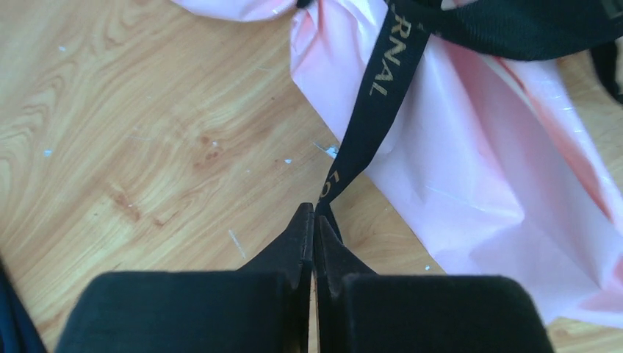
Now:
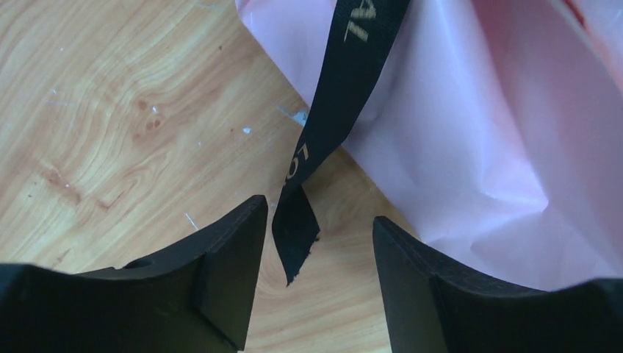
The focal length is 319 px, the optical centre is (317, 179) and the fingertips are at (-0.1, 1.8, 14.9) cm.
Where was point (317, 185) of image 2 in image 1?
[342, 206]
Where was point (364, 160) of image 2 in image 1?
[381, 184]
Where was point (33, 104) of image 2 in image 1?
[116, 139]
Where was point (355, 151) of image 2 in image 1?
[375, 177]
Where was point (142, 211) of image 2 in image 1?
[191, 228]
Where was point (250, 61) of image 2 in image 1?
[295, 108]
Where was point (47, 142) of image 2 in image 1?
[121, 169]
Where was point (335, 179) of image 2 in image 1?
[357, 201]
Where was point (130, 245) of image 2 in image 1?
[176, 259]
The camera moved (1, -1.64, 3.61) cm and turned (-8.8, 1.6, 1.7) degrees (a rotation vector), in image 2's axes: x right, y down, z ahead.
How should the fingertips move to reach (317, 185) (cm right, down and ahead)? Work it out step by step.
In image 1: (342, 206)
Lens distortion: small
Corrected for the turn = (342, 206) rotated by (8.8, -1.6, -1.7) degrees = (333, 156)
Shift in y = 156 - 185 = -29 px
Pixels from centre = 156 - 179 = -23 px
Depth = (focal length × move down - pixels from centre × move ahead) / shift = (319 × (-1.64) - (-23) × 3.61) / (-29) = (-523.16 - (-83.03)) / (-29) = -440.13 / (-29) = 15.2 cm
Right of the camera = (x - centre x) × depth / focal length = (317 - 317) × 15.2 / 319 = 0.0 cm
Down from the camera = (y - centre y) × depth / focal length = (185 - 179) × 15.2 / 319 = 0.3 cm
From the fingertips = (right, down, depth) - fingertips = (0.0, 0.3, 15.2) - (-0.1, 1.8, 14.9) = (0.1, -1.5, 0.3) cm
If I closed now, would that point be between the fingertips? maybe
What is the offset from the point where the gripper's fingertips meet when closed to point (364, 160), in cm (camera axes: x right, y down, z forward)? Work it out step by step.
In image 1: (381, 184)
Lens distortion: small
Corrected for the turn = (381, 184) rotated by (8.8, -1.6, -1.7) degrees = (372, 133)
Shift in y = 133 - 160 = -27 px
Pixels from centre = 133 - 179 = -46 px
Depth = (focal length × move down - pixels from centre × move ahead) / shift = (319 × (-1.64) - (-46) × 3.61) / (-27) = (-523.16 - (-166.06)) / (-27) = -357.1 / (-27) = 13.2 cm
Right of the camera = (x - centre x) × depth / focal length = (364 - 317) × 13.2 / 319 = 1.9 cm
Down from the camera = (y - centre y) × depth / focal length = (160 - 179) × 13.2 / 319 = -0.8 cm
From the fingertips = (right, down, depth) - fingertips = (1.9, -0.8, 13.2) - (-0.1, 1.8, 14.9) = (2.0, -2.6, -1.7) cm
If I closed now, would that point be between the fingertips? no
